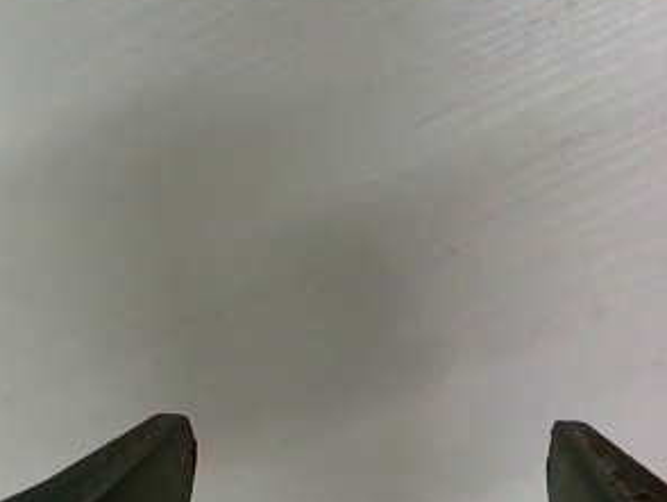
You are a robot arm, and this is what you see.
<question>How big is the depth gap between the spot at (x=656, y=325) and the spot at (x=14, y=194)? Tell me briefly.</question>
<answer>Roughly 3.1 cm.</answer>
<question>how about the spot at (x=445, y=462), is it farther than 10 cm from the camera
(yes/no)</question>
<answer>Yes</answer>
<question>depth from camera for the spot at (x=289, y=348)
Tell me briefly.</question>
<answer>I'd estimate 20.8 cm.</answer>
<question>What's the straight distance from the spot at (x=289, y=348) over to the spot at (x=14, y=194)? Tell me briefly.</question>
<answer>Close to 6.7 cm.</answer>
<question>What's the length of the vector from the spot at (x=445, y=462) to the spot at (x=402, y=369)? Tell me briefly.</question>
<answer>Around 3.5 cm.</answer>
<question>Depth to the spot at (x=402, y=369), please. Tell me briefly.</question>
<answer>Looks like 21.4 cm.</answer>
